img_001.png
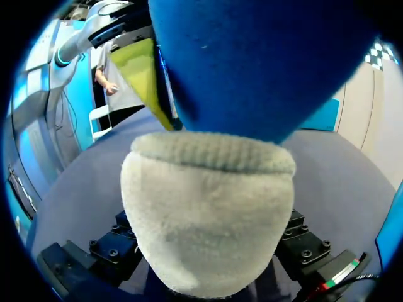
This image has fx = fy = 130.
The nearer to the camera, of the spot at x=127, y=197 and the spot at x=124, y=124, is the spot at x=127, y=197.
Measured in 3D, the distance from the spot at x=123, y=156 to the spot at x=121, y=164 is 2.9 centimetres.
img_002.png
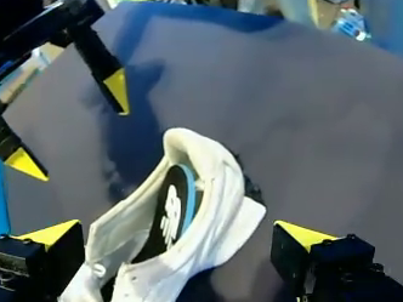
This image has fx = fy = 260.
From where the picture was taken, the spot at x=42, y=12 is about 14.8 centimetres away.
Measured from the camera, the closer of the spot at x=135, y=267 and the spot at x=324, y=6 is the spot at x=135, y=267.
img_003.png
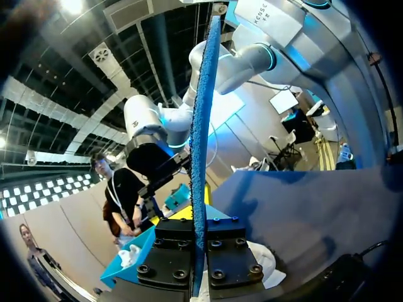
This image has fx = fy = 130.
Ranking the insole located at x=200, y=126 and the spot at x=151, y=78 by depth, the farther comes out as the spot at x=151, y=78.
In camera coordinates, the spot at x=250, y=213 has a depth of 42.7 centimetres.
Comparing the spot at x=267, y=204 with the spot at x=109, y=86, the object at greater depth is the spot at x=109, y=86.
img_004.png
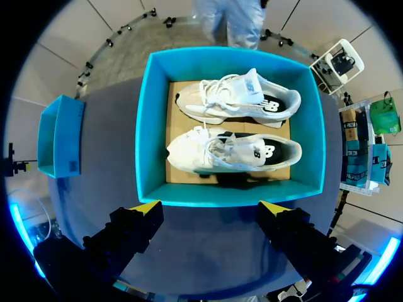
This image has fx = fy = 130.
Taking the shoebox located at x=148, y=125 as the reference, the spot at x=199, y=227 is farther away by 11.3 centimetres.
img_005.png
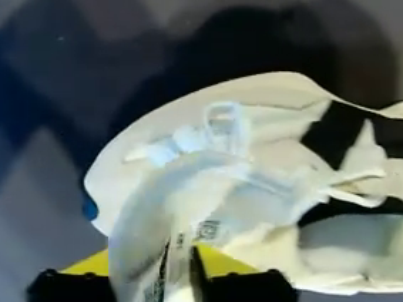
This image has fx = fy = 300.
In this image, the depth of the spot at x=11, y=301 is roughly 24.6 centimetres.
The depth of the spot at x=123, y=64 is 18.2 centimetres.
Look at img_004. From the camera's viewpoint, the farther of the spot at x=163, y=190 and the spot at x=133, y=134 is the spot at x=133, y=134.
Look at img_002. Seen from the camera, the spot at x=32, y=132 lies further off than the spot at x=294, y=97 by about 22.0 centimetres.
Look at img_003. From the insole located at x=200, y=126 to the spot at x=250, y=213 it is 46.7 centimetres.
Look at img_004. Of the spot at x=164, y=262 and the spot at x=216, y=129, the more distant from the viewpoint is the spot at x=164, y=262.
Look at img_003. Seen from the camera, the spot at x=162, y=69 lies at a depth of 421.2 centimetres.
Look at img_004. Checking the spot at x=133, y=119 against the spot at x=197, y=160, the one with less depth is the spot at x=197, y=160.
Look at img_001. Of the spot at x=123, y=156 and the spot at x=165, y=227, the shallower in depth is the spot at x=165, y=227.
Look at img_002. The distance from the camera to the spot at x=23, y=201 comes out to 40.9 centimetres.
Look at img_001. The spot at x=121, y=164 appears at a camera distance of 22.4 centimetres.
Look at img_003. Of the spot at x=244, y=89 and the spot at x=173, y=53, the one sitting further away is the spot at x=173, y=53.
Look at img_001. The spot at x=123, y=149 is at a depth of 27.3 centimetres.
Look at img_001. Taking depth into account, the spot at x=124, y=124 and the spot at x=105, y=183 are 37.9 centimetres apart.
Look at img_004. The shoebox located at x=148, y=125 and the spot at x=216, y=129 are 14.8 centimetres apart.
